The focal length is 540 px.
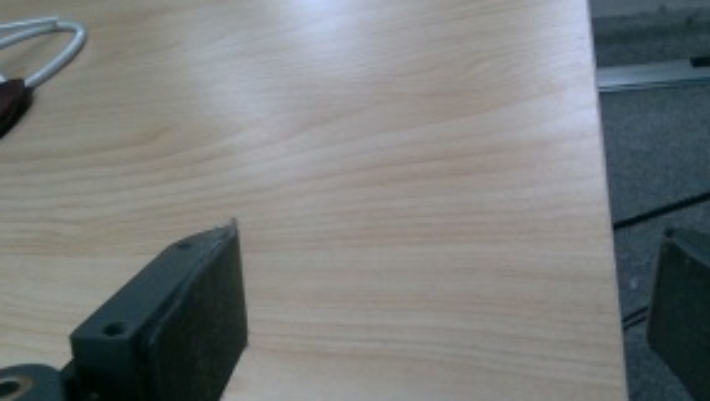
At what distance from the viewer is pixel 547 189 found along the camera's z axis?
0.571 feet

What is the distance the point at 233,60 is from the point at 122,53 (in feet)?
0.35

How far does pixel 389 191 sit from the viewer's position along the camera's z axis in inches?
7.75

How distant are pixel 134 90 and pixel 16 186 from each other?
0.08 meters

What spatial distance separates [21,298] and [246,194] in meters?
0.09

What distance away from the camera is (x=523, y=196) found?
0.17 metres

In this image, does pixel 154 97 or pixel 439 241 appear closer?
pixel 439 241

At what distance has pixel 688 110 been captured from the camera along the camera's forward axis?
1171mm

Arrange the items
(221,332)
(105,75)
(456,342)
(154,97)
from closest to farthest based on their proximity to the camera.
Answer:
(221,332) < (456,342) < (154,97) < (105,75)

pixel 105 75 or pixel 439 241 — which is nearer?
pixel 439 241

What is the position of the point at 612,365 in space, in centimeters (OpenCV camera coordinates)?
(6.4, 4.1, 12.5)

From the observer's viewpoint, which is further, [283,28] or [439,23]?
[283,28]

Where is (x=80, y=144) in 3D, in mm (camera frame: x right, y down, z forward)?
(-143, -29, 298)

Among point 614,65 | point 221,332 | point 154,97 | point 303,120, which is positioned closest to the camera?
point 221,332

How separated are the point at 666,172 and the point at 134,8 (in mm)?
1031

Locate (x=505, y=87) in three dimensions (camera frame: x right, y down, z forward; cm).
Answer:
(6.3, -4.7, 22.3)

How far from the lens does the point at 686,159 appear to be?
1071mm

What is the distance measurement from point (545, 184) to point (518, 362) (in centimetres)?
6.7

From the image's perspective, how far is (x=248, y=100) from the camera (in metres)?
0.28

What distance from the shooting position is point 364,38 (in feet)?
0.96

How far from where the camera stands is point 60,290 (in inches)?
8.39

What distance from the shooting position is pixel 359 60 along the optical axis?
0.904 ft
